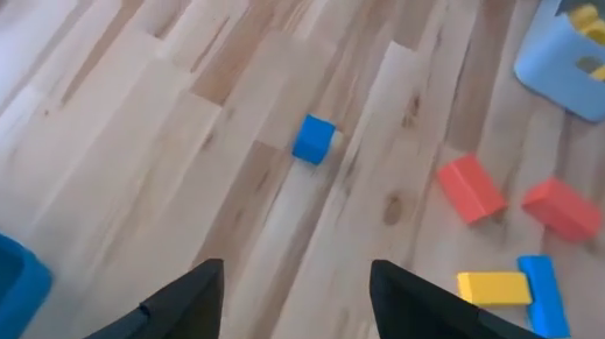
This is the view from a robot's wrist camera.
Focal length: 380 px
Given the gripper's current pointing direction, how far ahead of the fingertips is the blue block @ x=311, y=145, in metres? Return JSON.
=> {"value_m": 0.254}
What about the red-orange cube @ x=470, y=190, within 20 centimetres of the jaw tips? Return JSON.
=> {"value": false}
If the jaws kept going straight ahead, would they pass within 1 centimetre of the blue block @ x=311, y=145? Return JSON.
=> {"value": false}
